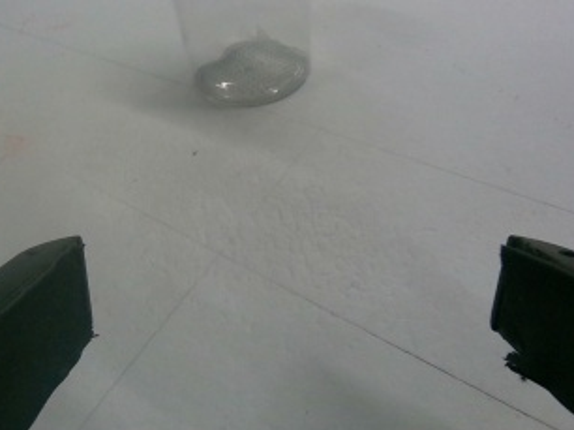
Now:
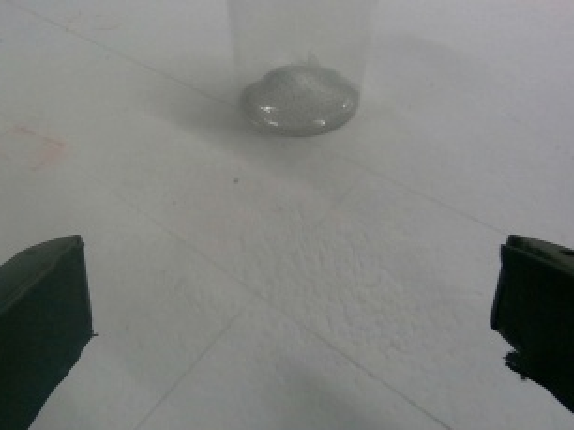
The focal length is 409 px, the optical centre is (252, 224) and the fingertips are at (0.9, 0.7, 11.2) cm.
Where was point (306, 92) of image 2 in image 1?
[258, 65]
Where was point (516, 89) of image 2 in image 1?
[459, 42]
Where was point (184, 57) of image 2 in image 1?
[138, 46]
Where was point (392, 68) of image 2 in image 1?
[341, 36]
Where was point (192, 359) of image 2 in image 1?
[160, 319]
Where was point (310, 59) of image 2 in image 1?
[259, 33]
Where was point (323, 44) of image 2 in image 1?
[270, 18]
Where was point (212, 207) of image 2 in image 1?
[173, 179]
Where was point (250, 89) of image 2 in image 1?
[203, 68]
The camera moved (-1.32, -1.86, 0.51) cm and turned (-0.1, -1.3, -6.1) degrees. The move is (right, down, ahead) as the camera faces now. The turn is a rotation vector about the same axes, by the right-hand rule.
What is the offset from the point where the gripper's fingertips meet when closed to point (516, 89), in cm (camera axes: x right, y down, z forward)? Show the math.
Same point in image 1: (459, 42)
Lens distortion: small
With the camera's turn undone = (459, 42) rotated by (0.1, 1.3, 6.1) degrees = (489, 63)
Shift in x = 489 - 516 = -27 px
Pixels from centre = 489 - 252 = 237 px
Depth = (focal length × move right - pixels from centre × move ahead) / shift = (409 × (-1.32) - 237 × 0.51) / (-27) = (-539.88 - 120.87) / (-27) = -660.75 / (-27) = 24.5 cm
Right of the camera ≈ 16.0 cm
Down from the camera ≈ -8.2 cm
Offset = (right, down, depth) - fingertips = (16.0, -8.2, 24.5) - (0.9, 0.7, 11.2) = (15.1, -8.9, 13.3) cm
Between the fingers? no
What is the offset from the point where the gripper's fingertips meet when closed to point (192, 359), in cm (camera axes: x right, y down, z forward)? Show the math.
Same point in image 1: (160, 319)
Lens distortion: small
With the camera's turn undone = (160, 319) rotated by (0.1, 1.3, 6.1) degrees = (160, 308)
Shift in y = 308 - 359 = -51 px
Pixels from centre = 308 - 224 = 84 px
Depth = (focal length × move down - pixels from centre × move ahead) / shift = (409 × (-1.86) - 84 × 0.51) / (-51) = (-760.74 - 42.84) / (-51) = -803.58 / (-51) = 15.8 cm
Right of the camera = (x - centre x) × depth / focal length = (192 - 252) × 15.8 / 409 = -2.3 cm
Down from the camera = (y - centre y) × depth / focal length = (359 - 224) × 15.8 / 409 = 5.2 cm
Offset = (right, down, depth) - fingertips = (-2.3, 5.2, 15.8) - (0.9, 0.7, 11.2) = (-3.2, 4.5, 4.6) cm
Between the fingers? no
